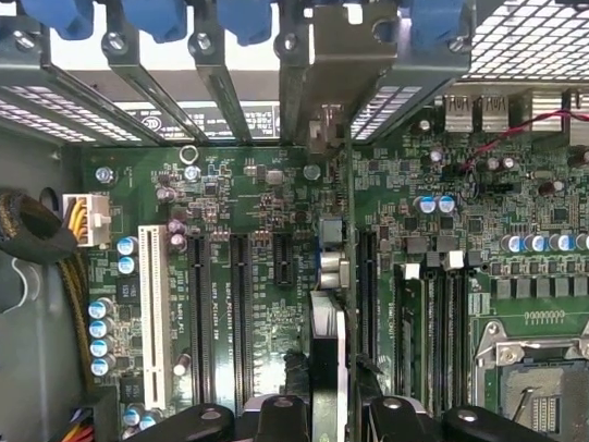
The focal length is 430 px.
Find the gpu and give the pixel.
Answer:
(328, 352)

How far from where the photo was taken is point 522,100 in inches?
7.60

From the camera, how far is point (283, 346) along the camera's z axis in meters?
0.212

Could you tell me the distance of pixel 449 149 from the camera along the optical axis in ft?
0.691

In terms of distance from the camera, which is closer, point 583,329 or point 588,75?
point 588,75

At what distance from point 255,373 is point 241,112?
0.128 m

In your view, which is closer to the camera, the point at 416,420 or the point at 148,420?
the point at 416,420

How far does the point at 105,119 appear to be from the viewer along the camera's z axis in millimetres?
158

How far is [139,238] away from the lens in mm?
201

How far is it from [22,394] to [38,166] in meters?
0.093

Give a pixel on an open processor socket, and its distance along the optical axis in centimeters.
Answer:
(543, 390), 21.5 centimeters

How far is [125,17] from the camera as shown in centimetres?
9.9

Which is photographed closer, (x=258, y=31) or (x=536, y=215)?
(x=258, y=31)

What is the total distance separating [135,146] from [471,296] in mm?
183

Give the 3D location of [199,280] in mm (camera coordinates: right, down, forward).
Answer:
(-46, 29, 209)

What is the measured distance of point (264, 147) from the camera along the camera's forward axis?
8.37 inches

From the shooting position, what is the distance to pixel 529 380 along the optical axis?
0.215 metres

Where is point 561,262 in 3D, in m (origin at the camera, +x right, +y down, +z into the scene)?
(0.139, 0.022, 0.216)
